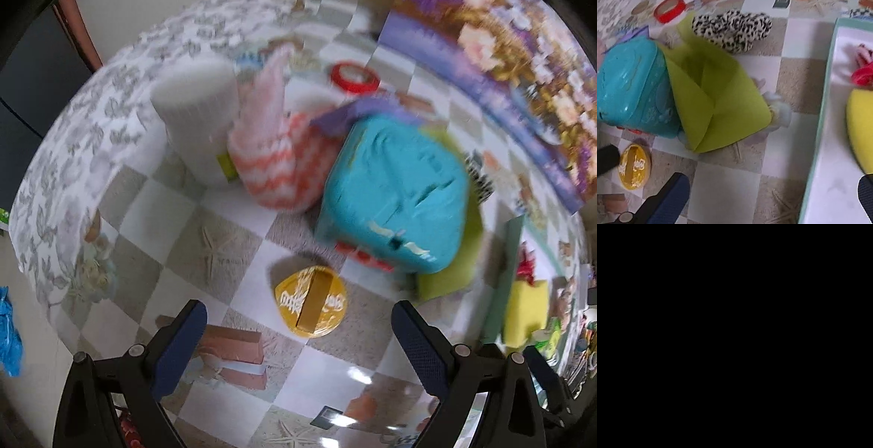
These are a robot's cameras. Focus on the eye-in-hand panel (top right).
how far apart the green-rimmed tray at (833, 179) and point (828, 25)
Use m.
0.171 meters.
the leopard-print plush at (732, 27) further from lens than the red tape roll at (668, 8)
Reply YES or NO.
NO.
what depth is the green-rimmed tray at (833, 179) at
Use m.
0.150 meters.
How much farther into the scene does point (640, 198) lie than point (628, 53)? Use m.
0.050 meters.
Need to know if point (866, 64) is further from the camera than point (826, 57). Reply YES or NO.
NO.
